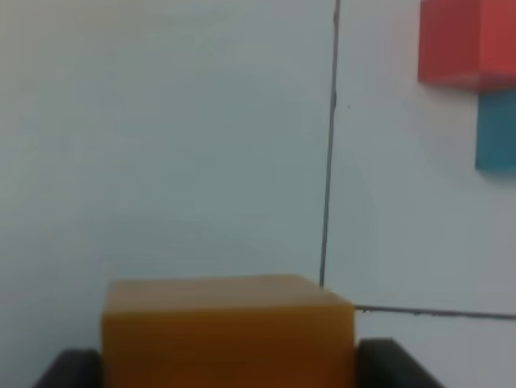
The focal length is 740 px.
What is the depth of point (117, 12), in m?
0.302
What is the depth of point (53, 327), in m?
0.291
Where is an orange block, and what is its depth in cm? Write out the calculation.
Pixel: (232, 378)
Edge pixels: (105, 385), (353, 381)
Size in the image = √((353 - 105)² + (385 - 381)²) = 248 px
Physical size ≈ 4.2 cm
Distance from the camera = focal length × physical size / size in the image = 740 × 4.2 / 248 = 12.5 cm
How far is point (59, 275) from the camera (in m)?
0.291
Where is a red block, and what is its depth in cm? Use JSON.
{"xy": [482, 28], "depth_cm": 33.3}
